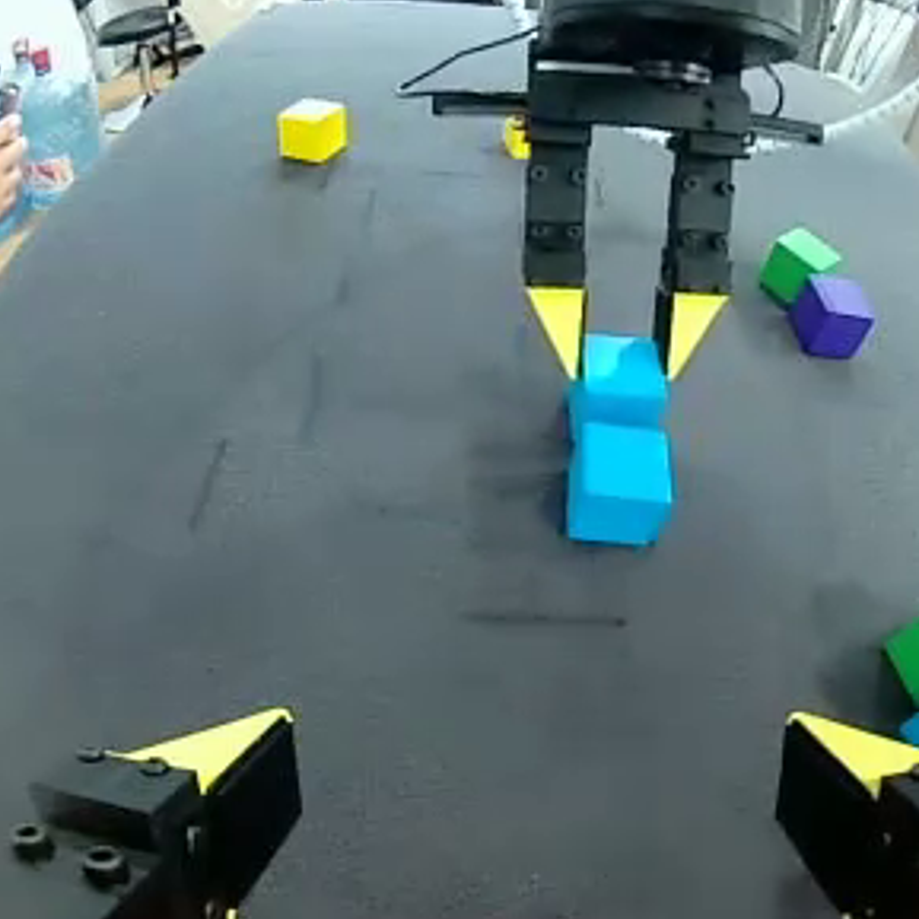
Would pulling the purple cube at pixel (834, 313) to the right bring it closer to the centre of the photo?
no

To make the blue cube at pixel (621, 472) bump the yellow cube at pixel (310, 128) by a sideways shove, should the shove go leftward or rightward, as the camera sees it?
leftward

Considering only the yellow cube at pixel (310, 128) and the blue cube at pixel (621, 472), is the blue cube at pixel (621, 472) in the background or the foreground?
the foreground

Which way should the purple cube at pixel (834, 313) slide to reach the farther side edge of the photo, right or left?
left

Would a person facing the camera see the yellow cube at pixel (310, 128) to the left of the blue cube at pixel (621, 472)?
no

